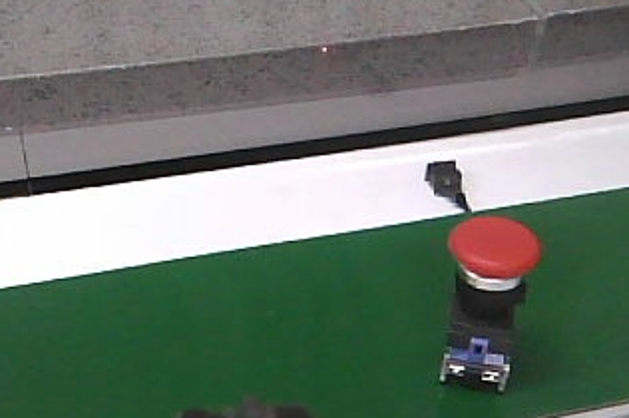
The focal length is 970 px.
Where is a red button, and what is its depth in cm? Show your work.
Location: (490, 249)
Edge pixels: (448, 245), (541, 251)
Span in pixels = √((541 − 448)² + (251 − 245)²) = 93 px
True span ≈ 3.8 cm
Distance from the camera = focal length × true span / span in pixels = 970 × 3.8 / 93 = 39.6 cm
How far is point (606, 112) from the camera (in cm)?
76.7
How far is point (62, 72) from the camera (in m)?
0.64
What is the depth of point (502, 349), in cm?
43.6
